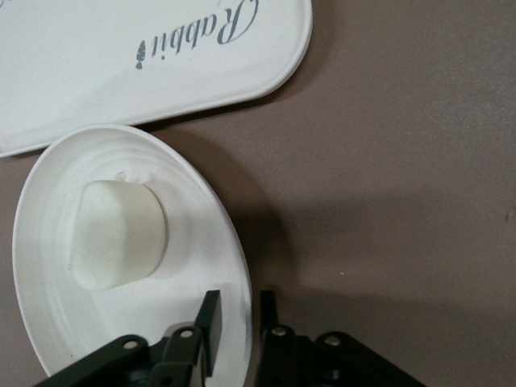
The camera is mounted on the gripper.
Right now, the plate seen at (70, 320) is 15 centimeters from the gripper tips.
